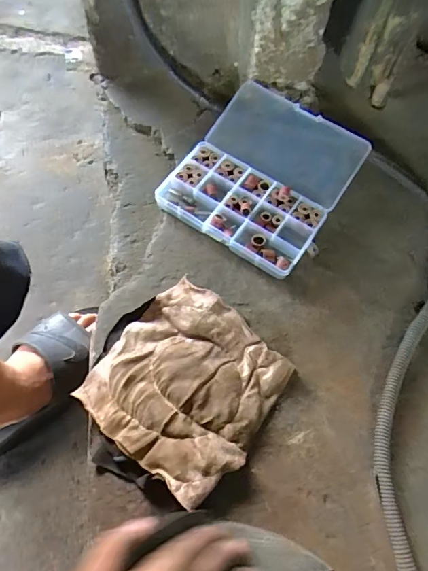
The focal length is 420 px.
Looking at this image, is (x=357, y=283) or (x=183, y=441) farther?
(x=357, y=283)

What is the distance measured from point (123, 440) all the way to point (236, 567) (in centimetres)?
12.9

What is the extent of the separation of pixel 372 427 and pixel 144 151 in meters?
0.401

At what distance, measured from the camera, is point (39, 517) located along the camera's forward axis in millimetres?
544

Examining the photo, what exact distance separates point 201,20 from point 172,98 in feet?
0.305

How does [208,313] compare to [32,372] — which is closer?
[208,313]

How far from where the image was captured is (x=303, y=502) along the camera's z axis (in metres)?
0.356

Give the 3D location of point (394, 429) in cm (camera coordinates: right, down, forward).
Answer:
(16.5, 13.2, 37.9)

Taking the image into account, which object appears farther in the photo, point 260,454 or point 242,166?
point 242,166

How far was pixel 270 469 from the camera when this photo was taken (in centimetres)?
36.5

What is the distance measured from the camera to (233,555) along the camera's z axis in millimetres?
291

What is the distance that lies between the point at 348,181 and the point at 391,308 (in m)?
0.153

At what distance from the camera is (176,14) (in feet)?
1.586

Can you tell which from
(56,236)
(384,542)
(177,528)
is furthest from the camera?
(56,236)

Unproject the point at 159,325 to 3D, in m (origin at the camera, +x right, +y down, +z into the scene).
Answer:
(-0.054, 0.040, 0.407)

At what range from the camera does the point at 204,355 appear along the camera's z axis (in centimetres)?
38.8

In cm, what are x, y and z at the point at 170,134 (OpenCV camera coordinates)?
(-5.6, -19.2, 52.7)

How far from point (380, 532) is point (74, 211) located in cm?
64.1

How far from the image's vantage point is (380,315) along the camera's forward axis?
0.432 m

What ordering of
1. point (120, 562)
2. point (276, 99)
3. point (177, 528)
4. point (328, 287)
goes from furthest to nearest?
point (276, 99), point (328, 287), point (177, 528), point (120, 562)

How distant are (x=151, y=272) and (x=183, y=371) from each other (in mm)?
119

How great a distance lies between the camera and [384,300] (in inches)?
17.26

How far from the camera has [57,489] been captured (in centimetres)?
55.5
